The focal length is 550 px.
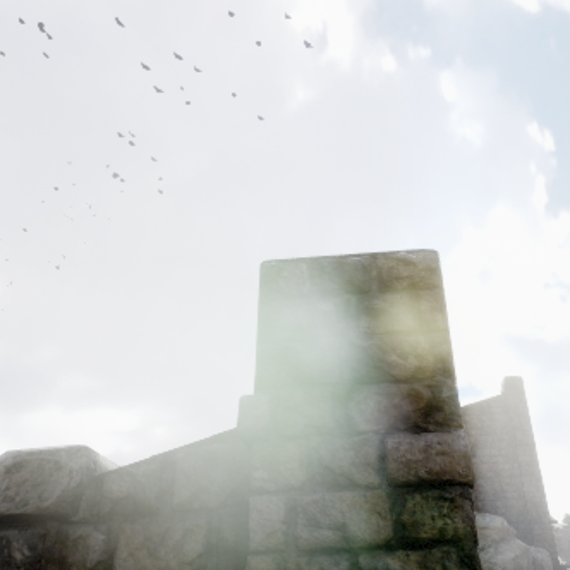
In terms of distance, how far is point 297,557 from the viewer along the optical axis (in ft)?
9.79

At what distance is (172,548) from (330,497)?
110 cm

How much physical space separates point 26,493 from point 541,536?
114ft

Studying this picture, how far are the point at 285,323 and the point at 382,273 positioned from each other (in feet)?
2.49

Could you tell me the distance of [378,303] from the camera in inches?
147

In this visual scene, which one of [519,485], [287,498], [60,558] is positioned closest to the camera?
[287,498]

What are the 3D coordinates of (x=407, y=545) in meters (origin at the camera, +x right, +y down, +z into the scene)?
(0.69, 1.46, 2.87)

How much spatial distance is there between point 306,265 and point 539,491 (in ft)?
114

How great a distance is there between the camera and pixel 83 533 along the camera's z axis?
12.0 feet

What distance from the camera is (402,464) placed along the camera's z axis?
10.1ft

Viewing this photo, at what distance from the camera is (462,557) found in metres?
2.77

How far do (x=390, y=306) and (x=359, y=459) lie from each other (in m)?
1.06

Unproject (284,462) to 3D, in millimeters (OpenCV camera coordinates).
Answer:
(13, 1093, 3287)

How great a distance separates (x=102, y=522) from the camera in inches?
144

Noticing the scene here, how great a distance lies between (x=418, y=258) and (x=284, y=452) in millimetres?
1628

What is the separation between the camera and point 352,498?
3.08m

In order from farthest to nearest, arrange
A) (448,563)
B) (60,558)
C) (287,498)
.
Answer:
(60,558) > (287,498) > (448,563)

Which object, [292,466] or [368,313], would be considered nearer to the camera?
[292,466]

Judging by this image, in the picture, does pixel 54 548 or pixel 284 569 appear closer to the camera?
pixel 284 569

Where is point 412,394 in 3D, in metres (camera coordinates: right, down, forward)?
(0.82, 0.70, 3.33)

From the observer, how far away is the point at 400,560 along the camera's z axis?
2.84m

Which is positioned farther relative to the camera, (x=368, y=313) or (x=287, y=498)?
(x=368, y=313)

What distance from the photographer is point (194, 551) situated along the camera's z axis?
134 inches
